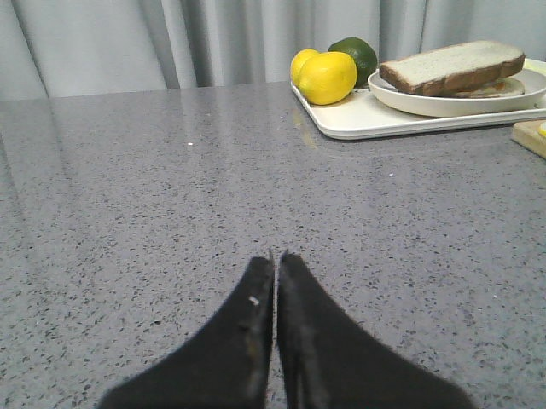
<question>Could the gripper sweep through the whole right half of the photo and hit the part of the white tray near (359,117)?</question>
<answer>yes</answer>
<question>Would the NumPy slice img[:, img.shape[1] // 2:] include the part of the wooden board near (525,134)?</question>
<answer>yes</answer>
